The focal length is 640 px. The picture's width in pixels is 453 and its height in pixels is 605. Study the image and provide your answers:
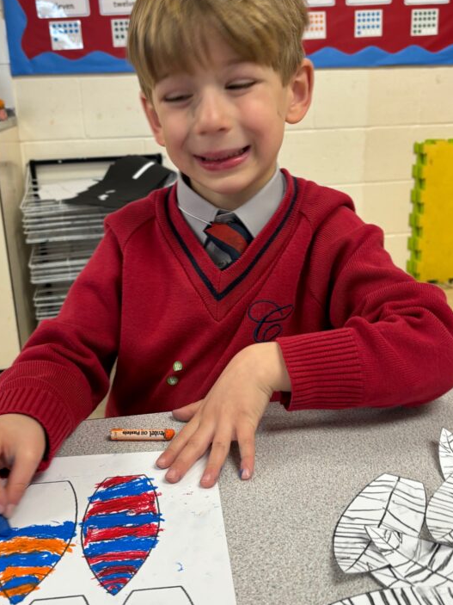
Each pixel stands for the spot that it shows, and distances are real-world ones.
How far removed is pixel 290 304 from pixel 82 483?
377 millimetres

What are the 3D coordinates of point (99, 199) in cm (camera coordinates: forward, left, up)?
(196, 39, 32)

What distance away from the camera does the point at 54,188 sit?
7.02ft

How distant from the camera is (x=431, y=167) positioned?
2.50m

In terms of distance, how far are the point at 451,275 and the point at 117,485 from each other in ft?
7.79

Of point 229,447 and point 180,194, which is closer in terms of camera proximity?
point 229,447

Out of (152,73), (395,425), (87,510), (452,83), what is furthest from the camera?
(452,83)

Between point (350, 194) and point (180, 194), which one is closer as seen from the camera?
point (180, 194)

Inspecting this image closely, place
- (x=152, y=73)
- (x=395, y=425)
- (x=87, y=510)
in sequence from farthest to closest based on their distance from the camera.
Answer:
(x=152, y=73), (x=395, y=425), (x=87, y=510)

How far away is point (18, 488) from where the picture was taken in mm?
510

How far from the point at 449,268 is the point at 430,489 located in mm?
2290

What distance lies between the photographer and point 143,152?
2.35 metres

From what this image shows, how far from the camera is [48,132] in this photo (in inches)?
89.3

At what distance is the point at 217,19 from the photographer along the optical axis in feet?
2.21

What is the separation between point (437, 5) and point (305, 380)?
2243 mm

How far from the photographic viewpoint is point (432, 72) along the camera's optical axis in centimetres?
245

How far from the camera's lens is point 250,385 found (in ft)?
1.97

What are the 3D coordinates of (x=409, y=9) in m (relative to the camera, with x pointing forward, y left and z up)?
(2.36, -0.68, 1.08)

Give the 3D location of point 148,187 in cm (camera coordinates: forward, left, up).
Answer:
(201, 25, 36)

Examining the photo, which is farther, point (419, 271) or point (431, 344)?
point (419, 271)

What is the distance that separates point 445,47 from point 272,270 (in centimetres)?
203

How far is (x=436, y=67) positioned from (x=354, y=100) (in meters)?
0.35

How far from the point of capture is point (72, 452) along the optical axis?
581 mm
